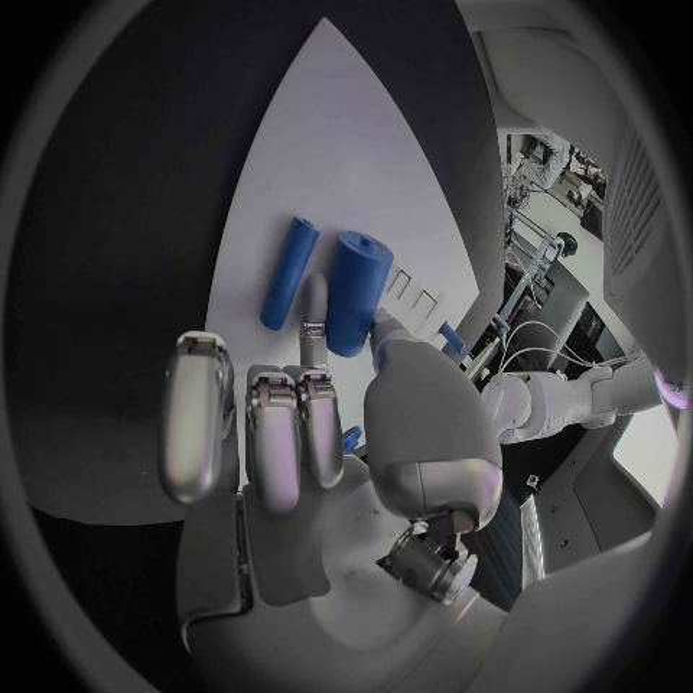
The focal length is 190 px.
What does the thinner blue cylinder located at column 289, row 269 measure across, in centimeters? 1.5 centimeters wide.
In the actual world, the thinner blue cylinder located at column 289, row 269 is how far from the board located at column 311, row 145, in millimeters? approx 51 millimeters
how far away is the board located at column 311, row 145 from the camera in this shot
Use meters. Estimated at 0.072 meters.
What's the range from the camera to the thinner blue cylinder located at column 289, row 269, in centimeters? Approximately 9.1 centimeters.
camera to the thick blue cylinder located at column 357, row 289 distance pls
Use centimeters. Close to 10.2 centimeters.
